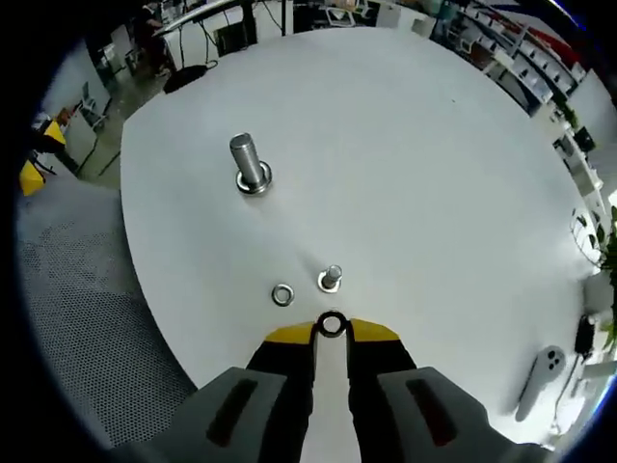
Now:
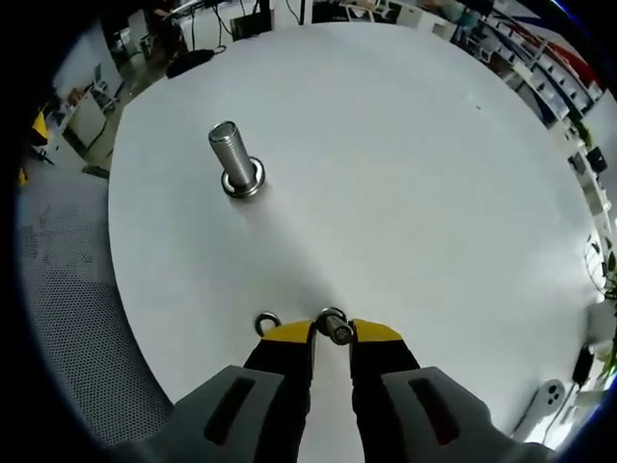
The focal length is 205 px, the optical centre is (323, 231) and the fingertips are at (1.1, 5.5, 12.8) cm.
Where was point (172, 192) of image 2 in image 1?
[188, 194]
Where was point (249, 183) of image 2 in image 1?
[259, 182]
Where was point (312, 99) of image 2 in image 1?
[304, 108]
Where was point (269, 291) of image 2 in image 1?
[282, 280]
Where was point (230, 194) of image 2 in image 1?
[243, 191]
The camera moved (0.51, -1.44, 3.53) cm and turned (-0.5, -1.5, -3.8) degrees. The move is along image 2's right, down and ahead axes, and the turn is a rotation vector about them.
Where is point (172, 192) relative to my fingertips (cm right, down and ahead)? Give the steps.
Same point in image 1: (188, 194)
Lens distortion: too large to triangulate
Depth by eye ≈ 15.5 cm
Right of the camera ≈ -14.6 cm
Down from the camera ≈ -3.8 cm
Offset = (right, down, depth) - fingertips = (-14.6, -3.8, 15.5) - (1.1, 5.5, 12.8) = (-15.7, -9.3, 2.7) cm
Would the fingertips close on that exact spot? no
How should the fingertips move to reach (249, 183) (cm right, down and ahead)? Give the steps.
Same point in image 1: (259, 182)
Lens distortion: too large to triangulate
Depth by eye ≈ 14.3 cm
Right of the camera ≈ -5.6 cm
Down from the camera ≈ -3.6 cm
Offset = (right, down, depth) - fingertips = (-5.6, -3.6, 14.3) - (1.1, 5.5, 12.8) = (-6.7, -9.1, 1.5) cm
Would the fingertips close on that exact spot? no
